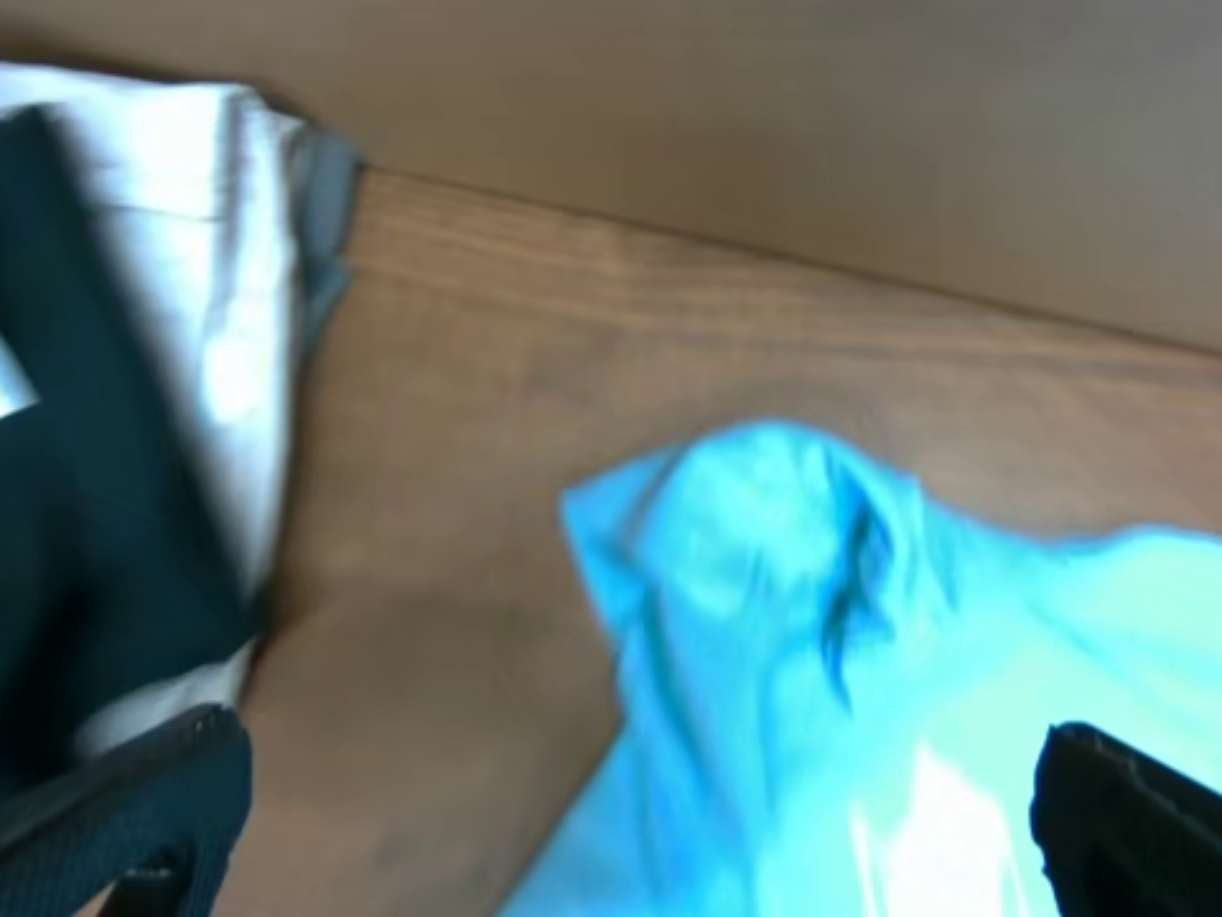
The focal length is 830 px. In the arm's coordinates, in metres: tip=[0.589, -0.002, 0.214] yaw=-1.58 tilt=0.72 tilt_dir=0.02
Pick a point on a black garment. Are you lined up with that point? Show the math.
Black garment: at (36, 589)
Going straight down, the gripper lands at: (654, 709)
Gap right in the picture ≈ -0.166 m
Gap up in the picture ≈ 0.030 m
Picture right, in the arm's axes = (cos(yaw), sin(yaw)) = (cos(-1.58), sin(-1.58)) = (-0.009, -1.000)
Picture up, in the arm's axes = (-sin(yaw), cos(yaw)) = (1.000, -0.009)
Move = gap right × picture right + gap up × picture up = -0.166 × (-0.009, -1.000) + 0.030 × (1.000, -0.009) = (0.031, 0.166) m
New position = tip + move = (0.589, -0.002) + (0.031, 0.166) = (0.620, 0.164) m
Distance to move = √(0.031² + 0.166²) = 0.169 m
Lined up (within 0.02 m)? 0.169 ≥ 0.02, so no
